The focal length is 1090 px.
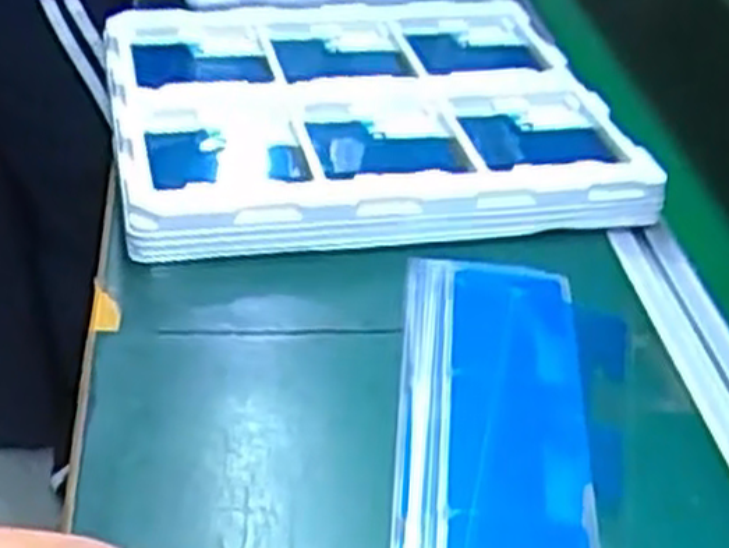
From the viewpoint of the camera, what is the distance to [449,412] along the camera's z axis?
1.690ft

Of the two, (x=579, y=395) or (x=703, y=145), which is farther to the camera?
(x=703, y=145)

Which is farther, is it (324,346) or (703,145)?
(703,145)

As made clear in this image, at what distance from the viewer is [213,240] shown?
1.974 ft

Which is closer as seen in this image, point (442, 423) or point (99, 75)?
point (442, 423)

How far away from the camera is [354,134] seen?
68.9 cm

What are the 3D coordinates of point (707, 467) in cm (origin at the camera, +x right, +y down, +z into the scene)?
(15.5, 8.8, 49.9)

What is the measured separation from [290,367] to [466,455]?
0.10m

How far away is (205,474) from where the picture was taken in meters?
0.48

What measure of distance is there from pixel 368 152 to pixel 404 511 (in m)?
0.26

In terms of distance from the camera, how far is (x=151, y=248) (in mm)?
609

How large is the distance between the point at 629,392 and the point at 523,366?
0.169 ft

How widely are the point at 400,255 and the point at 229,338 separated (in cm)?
11.6

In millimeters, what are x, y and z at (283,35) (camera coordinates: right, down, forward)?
(-59, -174, 798)

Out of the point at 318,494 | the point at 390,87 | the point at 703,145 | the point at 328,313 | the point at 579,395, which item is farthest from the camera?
the point at 703,145

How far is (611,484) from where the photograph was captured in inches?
18.86

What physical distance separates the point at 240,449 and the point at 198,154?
263 mm

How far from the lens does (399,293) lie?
23.50 inches

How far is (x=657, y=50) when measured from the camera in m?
0.97

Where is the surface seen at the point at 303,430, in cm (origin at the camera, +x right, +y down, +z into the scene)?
(-2.8, 7.1, 49.5)

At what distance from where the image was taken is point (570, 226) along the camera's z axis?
638 millimetres

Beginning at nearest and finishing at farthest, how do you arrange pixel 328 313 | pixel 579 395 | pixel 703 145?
pixel 579 395
pixel 328 313
pixel 703 145

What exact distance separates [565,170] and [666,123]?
42.1 centimetres
